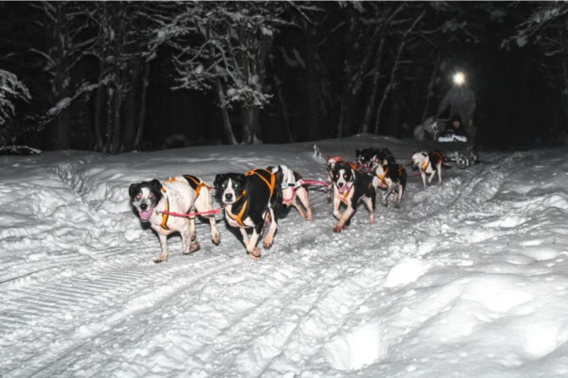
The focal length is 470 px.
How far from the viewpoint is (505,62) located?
34.2 metres

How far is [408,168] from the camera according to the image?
16641 millimetres

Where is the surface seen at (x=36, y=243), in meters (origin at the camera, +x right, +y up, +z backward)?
(-4.14, -0.91, -7.91)

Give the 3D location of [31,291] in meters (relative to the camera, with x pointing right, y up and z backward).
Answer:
(-3.18, -1.30, -5.96)

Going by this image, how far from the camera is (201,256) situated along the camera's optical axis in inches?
289

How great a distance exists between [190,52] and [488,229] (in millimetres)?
16176

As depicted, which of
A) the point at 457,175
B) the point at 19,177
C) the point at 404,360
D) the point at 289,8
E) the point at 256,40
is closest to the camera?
the point at 404,360

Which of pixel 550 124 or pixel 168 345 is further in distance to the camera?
pixel 550 124

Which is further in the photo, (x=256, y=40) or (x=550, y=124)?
(x=550, y=124)

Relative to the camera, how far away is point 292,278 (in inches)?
243

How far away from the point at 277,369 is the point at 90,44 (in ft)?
80.3

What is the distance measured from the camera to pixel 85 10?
19.5 m

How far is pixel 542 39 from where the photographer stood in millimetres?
28312

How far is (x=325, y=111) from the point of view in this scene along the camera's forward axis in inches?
1172

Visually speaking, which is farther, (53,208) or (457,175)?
(457,175)

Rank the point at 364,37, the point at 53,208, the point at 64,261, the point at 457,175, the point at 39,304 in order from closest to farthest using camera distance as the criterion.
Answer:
the point at 39,304 < the point at 64,261 < the point at 53,208 < the point at 457,175 < the point at 364,37

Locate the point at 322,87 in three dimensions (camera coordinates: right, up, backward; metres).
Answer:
(2.43, 6.46, -29.98)

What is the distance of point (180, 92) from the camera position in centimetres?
2816

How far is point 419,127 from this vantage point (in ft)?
96.9

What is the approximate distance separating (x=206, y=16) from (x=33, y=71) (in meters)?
12.0

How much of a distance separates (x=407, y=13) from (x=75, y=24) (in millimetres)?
19281

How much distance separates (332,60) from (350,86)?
839 cm

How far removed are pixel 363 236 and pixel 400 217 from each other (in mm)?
1810
